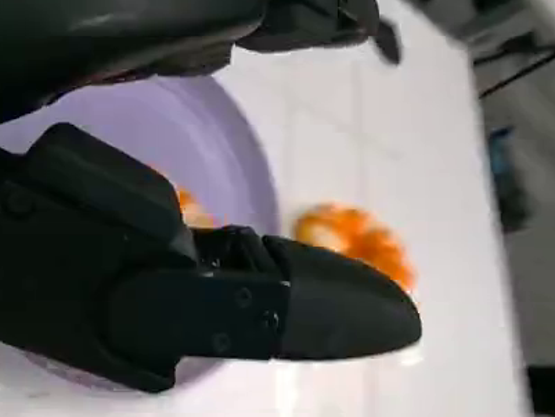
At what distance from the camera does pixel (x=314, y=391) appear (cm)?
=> Measured from the camera, pixel (x=314, y=391) is 36.5 centimetres away.
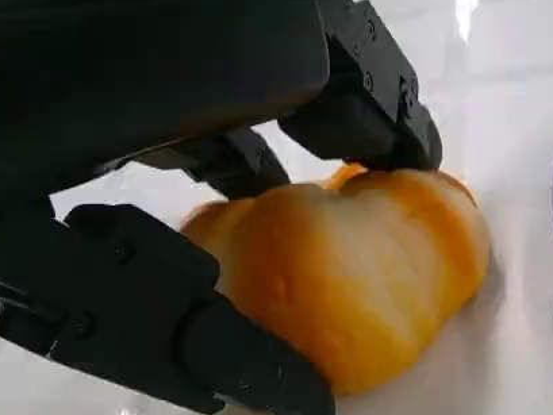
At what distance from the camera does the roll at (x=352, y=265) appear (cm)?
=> Measured from the camera, the roll at (x=352, y=265) is 12.6 centimetres away.
